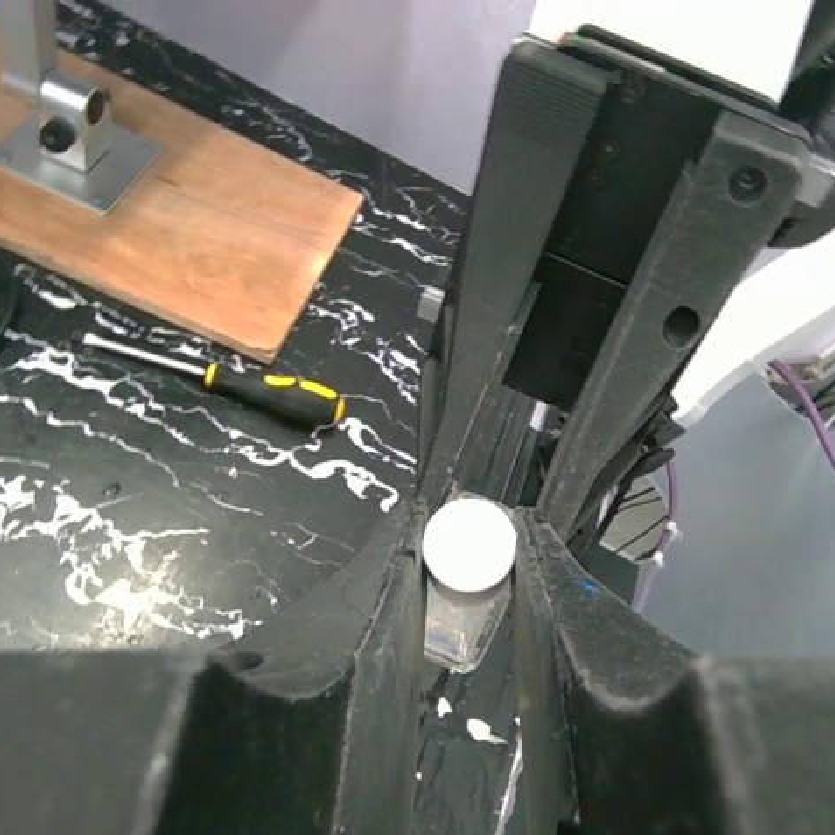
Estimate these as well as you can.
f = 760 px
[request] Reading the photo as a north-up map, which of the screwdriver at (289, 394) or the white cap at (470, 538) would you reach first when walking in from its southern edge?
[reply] the white cap
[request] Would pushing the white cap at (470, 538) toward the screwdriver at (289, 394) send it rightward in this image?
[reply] no
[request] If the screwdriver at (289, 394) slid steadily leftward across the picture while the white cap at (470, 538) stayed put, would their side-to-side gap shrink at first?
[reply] no
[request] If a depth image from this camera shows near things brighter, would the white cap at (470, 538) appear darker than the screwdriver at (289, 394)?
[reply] no
